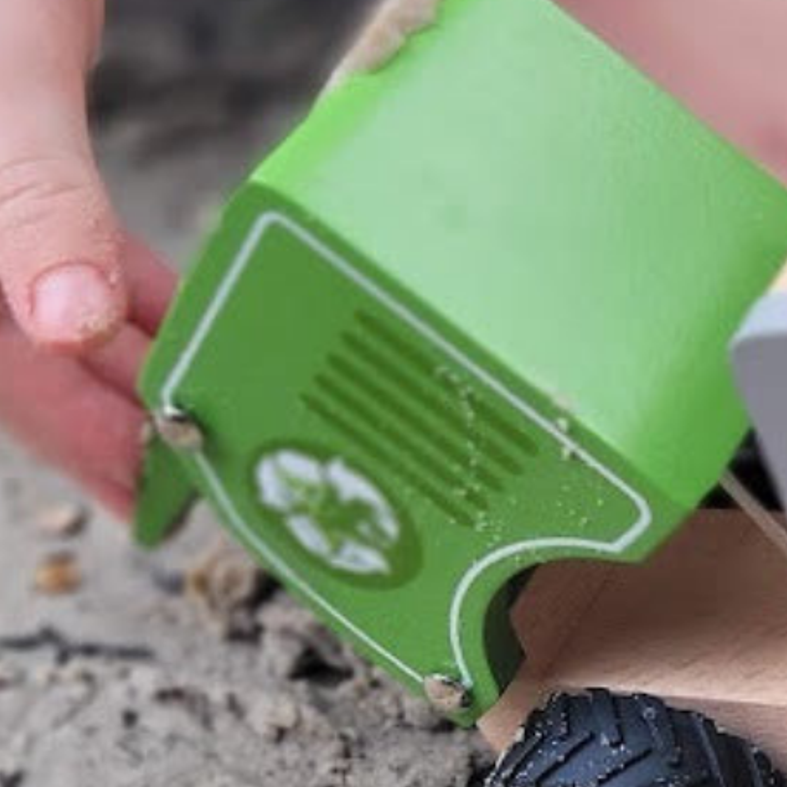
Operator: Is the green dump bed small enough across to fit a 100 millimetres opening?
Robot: yes
